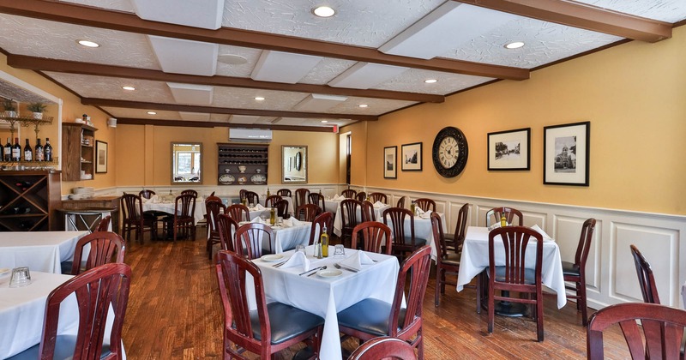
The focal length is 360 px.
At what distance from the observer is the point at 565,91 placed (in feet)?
13.4

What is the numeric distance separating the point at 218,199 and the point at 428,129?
12.9 feet

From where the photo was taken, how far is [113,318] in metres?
2.06

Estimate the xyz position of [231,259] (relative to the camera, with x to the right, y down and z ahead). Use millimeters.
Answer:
(-627, 444, 2004)

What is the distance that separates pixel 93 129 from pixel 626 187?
24.5 ft

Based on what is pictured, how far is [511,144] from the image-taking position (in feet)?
15.6

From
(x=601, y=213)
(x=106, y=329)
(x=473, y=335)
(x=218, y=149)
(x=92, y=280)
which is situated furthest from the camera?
(x=218, y=149)

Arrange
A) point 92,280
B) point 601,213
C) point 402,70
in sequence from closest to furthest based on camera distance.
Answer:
point 92,280
point 601,213
point 402,70

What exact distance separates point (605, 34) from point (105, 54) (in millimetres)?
5095

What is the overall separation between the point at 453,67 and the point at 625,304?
11.3ft

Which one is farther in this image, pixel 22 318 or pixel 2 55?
pixel 2 55

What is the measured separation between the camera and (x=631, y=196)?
137 inches

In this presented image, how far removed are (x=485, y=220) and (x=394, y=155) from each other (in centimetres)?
281

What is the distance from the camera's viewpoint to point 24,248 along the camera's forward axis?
287cm

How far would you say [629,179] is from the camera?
11.5ft

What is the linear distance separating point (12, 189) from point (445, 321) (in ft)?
17.2

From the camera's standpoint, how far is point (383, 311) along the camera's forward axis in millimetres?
2334

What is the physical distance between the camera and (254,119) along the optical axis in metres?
8.83

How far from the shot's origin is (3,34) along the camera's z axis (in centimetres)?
339

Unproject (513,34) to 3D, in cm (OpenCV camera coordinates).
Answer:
(160, -136, 335)

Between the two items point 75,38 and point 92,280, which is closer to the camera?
point 92,280

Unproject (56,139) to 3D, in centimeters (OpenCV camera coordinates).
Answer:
(-404, -57, 504)

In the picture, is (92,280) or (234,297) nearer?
(92,280)
